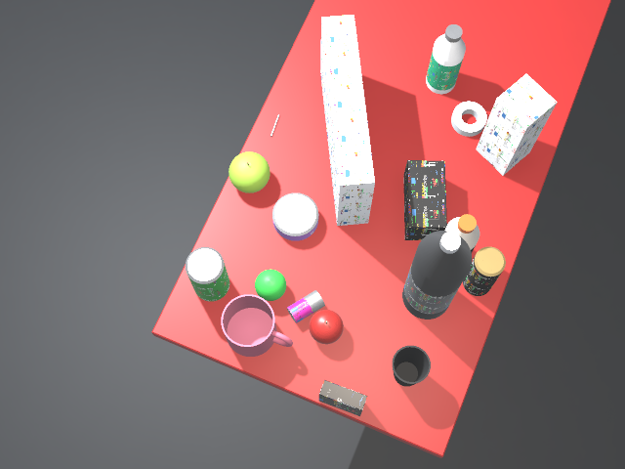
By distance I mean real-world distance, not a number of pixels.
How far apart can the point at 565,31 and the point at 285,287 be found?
0.780 metres

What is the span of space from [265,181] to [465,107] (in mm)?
416

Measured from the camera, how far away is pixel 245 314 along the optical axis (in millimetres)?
1641

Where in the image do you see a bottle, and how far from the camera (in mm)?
(436, 274), 1412 mm

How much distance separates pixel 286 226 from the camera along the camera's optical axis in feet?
5.455

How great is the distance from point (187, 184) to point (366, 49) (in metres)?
1.001

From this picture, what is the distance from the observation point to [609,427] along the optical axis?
8.025ft

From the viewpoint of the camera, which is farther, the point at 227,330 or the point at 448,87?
the point at 448,87

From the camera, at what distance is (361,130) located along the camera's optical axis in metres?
1.544

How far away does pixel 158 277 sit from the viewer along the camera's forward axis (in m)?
2.583

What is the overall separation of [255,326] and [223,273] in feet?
0.445

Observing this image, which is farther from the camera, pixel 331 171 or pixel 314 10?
pixel 314 10

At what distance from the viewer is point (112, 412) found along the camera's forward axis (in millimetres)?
2459

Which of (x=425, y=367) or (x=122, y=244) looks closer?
(x=425, y=367)

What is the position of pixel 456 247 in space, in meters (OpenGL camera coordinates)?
(0.215, -0.020, -1.359)

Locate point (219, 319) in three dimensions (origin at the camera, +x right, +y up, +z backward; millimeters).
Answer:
(-168, -154, -1641)

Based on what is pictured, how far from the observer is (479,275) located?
1544mm

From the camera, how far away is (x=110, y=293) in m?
2.568
